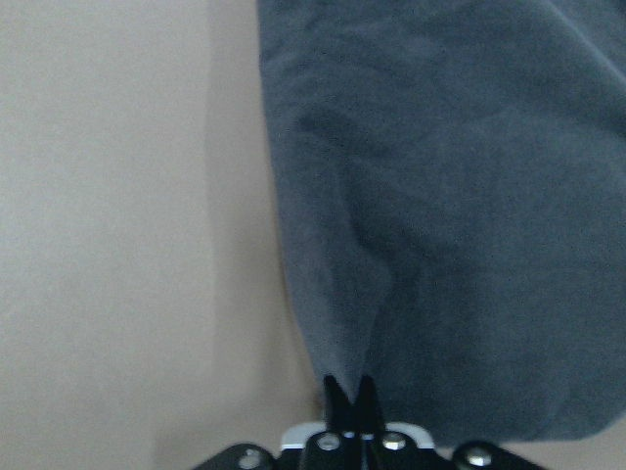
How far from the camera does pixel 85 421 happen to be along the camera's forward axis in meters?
0.14

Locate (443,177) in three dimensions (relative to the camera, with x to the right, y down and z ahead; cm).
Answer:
(5.2, -2.4, 18.1)

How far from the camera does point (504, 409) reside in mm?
170

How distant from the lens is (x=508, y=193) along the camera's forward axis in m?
0.19

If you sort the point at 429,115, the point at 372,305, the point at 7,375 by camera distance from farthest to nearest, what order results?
the point at 429,115
the point at 372,305
the point at 7,375

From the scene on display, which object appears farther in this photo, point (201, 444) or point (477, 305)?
point (477, 305)

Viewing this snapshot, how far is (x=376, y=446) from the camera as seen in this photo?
109mm

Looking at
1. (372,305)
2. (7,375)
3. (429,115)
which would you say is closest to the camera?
(7,375)

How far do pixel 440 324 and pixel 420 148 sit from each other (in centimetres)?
6.9

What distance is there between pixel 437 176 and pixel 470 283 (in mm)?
44

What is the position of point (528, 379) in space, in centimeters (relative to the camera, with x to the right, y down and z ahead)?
(8.2, 5.4, 17.3)

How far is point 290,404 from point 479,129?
0.13m

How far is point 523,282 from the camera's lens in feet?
0.59

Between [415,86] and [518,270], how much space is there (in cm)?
8.5

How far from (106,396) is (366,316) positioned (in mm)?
88

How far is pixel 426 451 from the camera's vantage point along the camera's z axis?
10.7 cm

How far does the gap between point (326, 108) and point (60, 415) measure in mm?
134

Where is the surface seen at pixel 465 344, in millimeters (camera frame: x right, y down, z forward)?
(57, 40, 170)

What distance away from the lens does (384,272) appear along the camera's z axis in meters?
0.17

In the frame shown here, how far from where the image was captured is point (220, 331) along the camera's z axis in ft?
0.50

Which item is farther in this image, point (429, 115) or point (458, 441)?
point (429, 115)

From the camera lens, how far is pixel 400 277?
0.17 m

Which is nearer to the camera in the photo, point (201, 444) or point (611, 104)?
point (201, 444)
